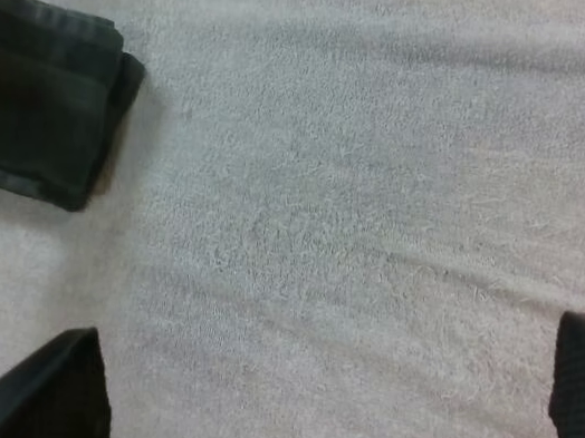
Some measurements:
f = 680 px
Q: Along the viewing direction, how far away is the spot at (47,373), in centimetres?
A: Maybe 8.8 centimetres.
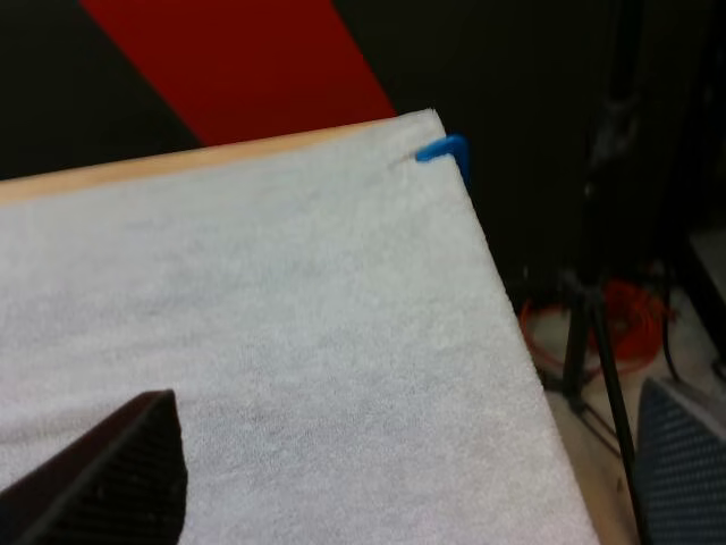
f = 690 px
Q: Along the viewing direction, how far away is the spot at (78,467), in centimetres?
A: Maybe 8.0 centimetres.
